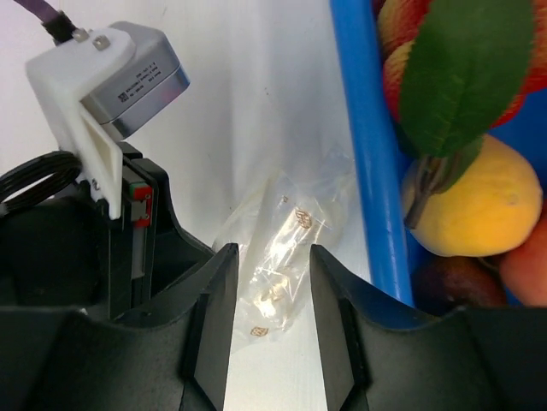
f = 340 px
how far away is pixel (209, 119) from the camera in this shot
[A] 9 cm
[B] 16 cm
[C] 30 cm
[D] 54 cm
C

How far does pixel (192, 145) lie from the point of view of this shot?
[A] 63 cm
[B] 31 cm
B

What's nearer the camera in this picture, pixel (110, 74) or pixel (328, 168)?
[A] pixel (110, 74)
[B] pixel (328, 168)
A

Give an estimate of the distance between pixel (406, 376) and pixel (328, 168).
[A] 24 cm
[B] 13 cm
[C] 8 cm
A

